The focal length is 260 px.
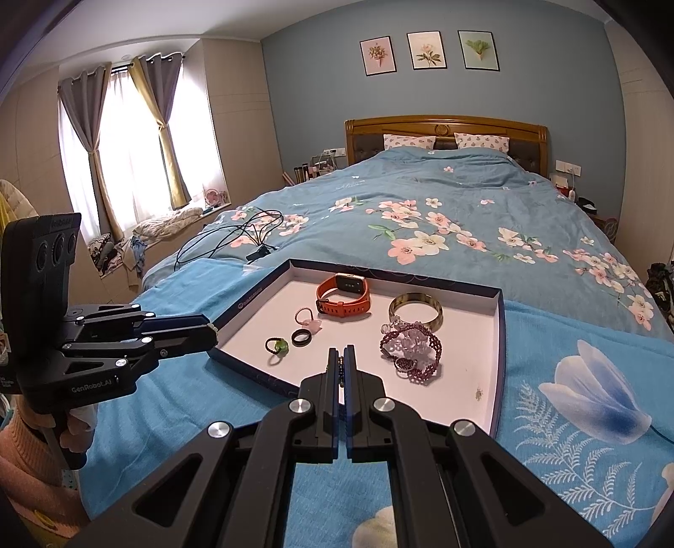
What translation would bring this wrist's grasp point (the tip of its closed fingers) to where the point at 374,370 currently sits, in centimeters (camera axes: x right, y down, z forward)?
(3.2, 3.7, 10.4)

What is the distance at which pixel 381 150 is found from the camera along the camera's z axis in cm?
198.6

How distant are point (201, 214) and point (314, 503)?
2505mm

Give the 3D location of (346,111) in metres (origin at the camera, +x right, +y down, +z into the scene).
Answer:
(0.079, -1.724, 2.031)

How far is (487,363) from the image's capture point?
0.699 feet

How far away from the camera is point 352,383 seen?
0.09m

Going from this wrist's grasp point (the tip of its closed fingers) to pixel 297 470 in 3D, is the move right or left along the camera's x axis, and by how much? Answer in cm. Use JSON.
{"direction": "left", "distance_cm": 3.2}

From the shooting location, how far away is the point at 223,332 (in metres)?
0.29

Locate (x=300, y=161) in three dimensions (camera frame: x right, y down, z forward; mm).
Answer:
(-424, -1459, 2609)

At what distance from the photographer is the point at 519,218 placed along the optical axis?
0.75 m

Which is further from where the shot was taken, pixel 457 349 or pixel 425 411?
pixel 457 349

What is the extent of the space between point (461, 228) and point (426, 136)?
1.50 m

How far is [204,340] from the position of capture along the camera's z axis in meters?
0.15

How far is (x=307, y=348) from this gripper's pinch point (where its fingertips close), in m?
0.14

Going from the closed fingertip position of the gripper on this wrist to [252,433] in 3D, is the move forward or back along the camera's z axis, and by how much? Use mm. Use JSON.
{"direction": "back", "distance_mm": 57}

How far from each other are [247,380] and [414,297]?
0.21 metres

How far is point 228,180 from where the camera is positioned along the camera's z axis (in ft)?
7.30

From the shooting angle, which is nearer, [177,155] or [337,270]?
[337,270]

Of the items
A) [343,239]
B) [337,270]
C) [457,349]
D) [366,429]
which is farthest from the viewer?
[343,239]

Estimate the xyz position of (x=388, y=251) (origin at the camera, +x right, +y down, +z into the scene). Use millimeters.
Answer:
(106, -87, 537)

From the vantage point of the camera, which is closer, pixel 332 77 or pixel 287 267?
pixel 287 267

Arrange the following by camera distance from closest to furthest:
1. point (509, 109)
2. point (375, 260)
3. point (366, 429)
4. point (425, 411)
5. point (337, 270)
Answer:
point (366, 429) → point (425, 411) → point (337, 270) → point (375, 260) → point (509, 109)

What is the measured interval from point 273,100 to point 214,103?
0.77m

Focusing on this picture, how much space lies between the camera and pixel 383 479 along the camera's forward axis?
0.484 feet

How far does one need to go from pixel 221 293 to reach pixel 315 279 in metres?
0.15

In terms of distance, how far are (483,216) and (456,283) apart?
0.66 meters

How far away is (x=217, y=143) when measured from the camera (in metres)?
1.98
